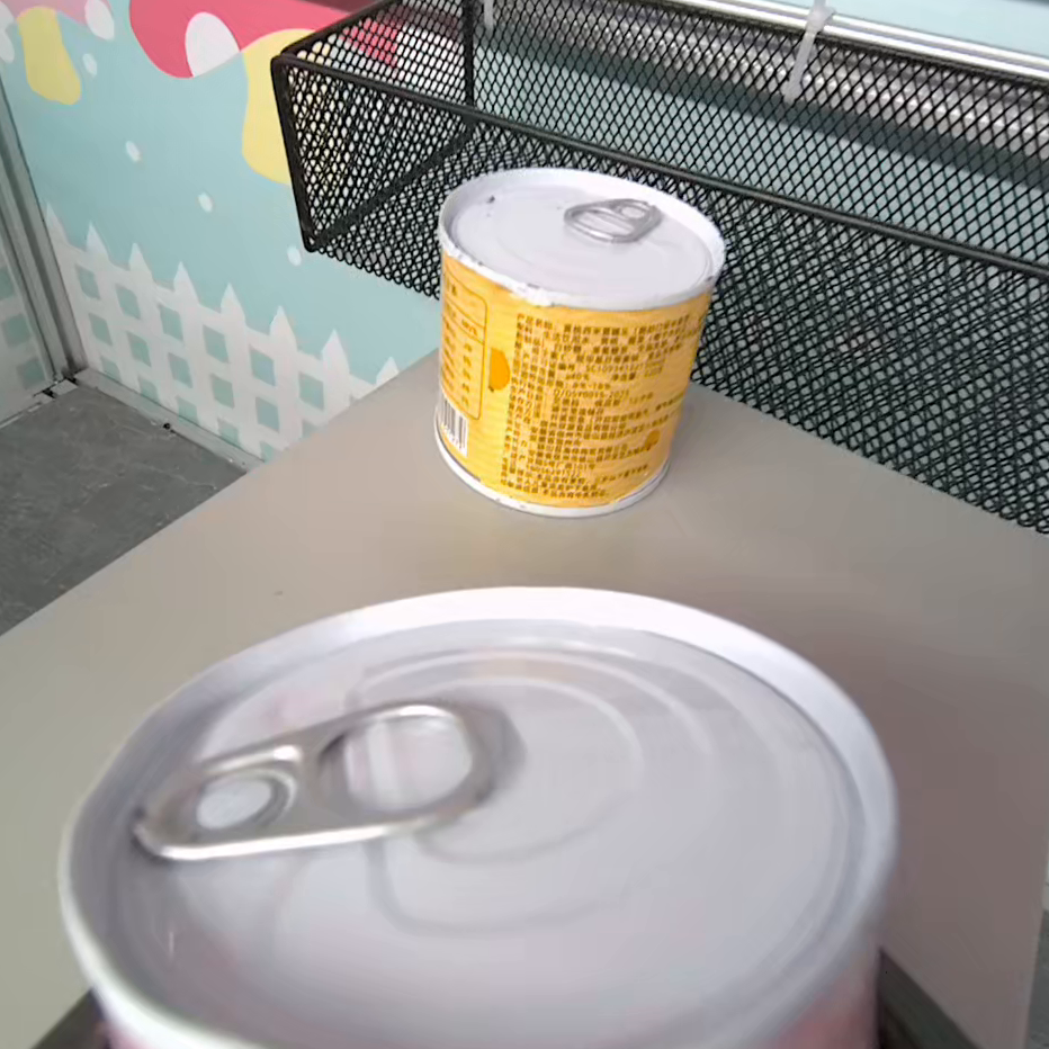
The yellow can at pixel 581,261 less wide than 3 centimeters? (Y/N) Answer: N.
